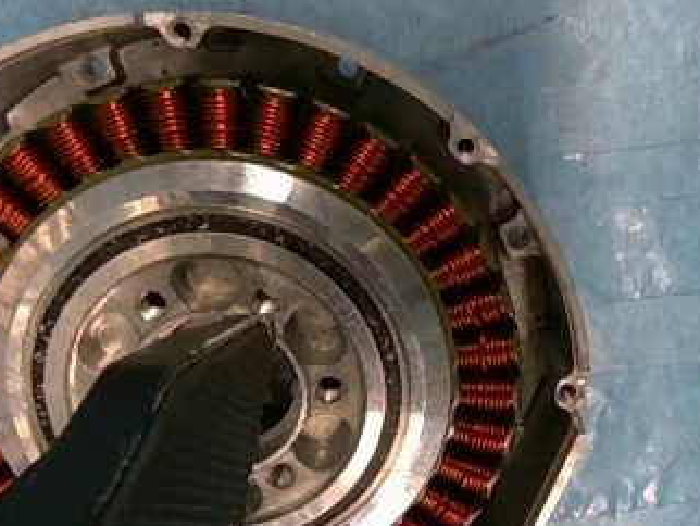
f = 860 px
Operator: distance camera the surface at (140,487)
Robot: Maybe 2.8 in.
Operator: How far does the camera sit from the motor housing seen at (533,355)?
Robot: Maybe 4.6 in.
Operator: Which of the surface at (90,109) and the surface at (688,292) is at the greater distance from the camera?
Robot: The surface at (688,292).
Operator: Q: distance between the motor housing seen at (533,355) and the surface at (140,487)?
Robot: It's about 2.4 in.
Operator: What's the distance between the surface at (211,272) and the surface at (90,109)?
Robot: Somewhere around 1.0 in.
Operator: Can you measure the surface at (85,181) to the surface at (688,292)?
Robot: approx 3.5 in
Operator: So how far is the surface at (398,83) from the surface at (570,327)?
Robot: About 1.5 in apart.
